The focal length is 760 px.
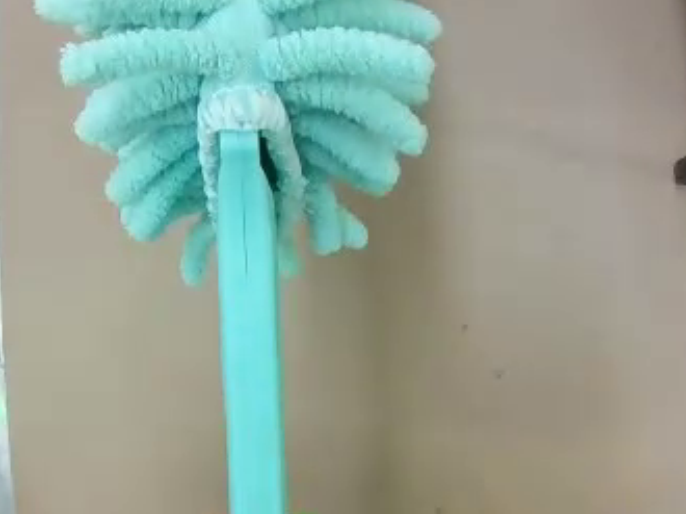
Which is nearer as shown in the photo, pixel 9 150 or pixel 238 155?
pixel 238 155

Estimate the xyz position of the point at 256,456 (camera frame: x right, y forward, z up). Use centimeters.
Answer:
(-1.3, 11.6, -3.1)

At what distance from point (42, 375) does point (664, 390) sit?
0.36 meters

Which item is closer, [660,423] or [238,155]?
[238,155]

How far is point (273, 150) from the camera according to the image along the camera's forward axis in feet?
0.42

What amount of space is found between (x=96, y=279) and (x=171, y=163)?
317 millimetres

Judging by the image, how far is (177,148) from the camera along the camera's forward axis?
13.6cm

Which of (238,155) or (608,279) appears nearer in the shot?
(238,155)

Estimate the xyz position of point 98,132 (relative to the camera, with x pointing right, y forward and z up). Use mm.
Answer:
(-44, 133, 24)

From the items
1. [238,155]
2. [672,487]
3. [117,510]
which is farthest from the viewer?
[117,510]

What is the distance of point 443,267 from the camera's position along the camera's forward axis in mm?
381

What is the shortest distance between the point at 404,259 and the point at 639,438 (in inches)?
5.84

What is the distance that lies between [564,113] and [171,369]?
0.833ft

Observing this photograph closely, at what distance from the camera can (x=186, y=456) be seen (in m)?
0.41

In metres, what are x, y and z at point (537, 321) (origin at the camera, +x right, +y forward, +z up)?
(0.097, 0.367, -0.030)

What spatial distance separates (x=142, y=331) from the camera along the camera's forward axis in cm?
42.5

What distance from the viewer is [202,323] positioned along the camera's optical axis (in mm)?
414

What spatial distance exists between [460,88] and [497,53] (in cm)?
2.7

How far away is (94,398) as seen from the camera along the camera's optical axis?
43.1 cm

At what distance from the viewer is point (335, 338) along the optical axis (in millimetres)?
395

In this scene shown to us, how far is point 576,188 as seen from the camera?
36.4 centimetres

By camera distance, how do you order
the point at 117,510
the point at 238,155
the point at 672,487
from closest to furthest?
the point at 238,155, the point at 672,487, the point at 117,510

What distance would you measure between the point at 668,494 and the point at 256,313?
12.03 inches
